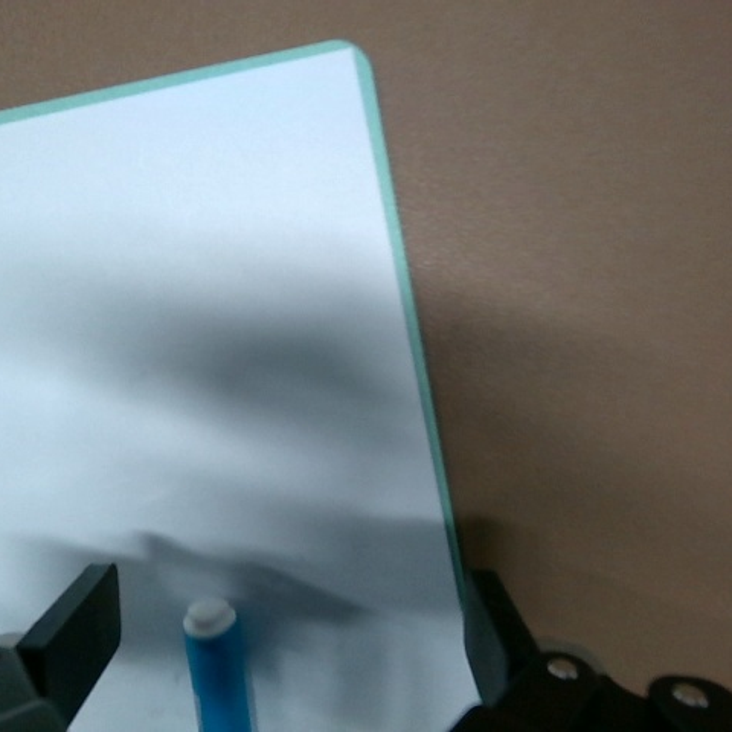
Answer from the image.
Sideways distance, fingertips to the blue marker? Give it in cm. left: 2.5 centimetres
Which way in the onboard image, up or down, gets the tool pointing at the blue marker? down
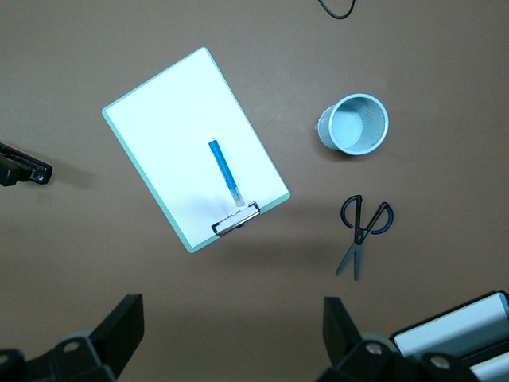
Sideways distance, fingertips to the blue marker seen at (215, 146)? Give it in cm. left: 5.8 centimetres
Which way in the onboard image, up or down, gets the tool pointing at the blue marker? up
